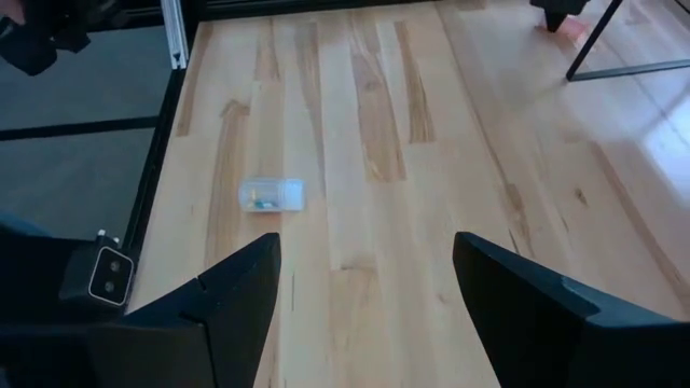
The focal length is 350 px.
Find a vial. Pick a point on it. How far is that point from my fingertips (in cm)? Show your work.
Where the fingertips would meet: at (376, 250), depth: about 10.9 cm
Vial: at (271, 194), depth: about 34.5 cm
Ahead = object depth - fingertip depth = 34.5 - 10.9 = 23.6 cm
Right of the fingertips: about -8.1 cm
Down from the fingertips: about -1.5 cm
Distance = sqrt(ahead^2 + right^2 + down^2) = sqrt(23.6^2 + (-8.1)^2 + (-1.5)^2) = 25.0 cm
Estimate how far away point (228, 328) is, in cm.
6.5
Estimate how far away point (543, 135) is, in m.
0.393
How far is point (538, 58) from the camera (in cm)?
45.9
